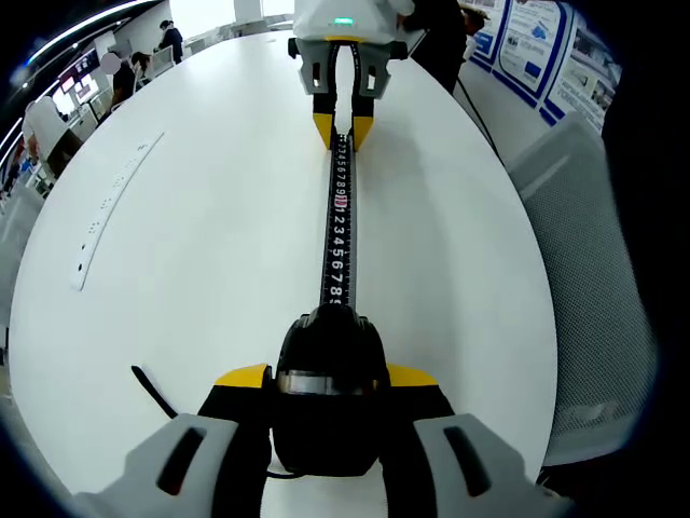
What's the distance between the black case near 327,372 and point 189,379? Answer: approximately 13.3 cm
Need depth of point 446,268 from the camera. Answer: approximately 18.4 cm
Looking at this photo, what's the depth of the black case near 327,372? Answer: approximately 7.2 cm
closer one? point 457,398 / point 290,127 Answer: point 457,398
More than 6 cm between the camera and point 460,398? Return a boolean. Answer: true
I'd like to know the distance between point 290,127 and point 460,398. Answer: approximately 35.0 cm
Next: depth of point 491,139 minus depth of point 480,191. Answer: approximately 5.8 cm
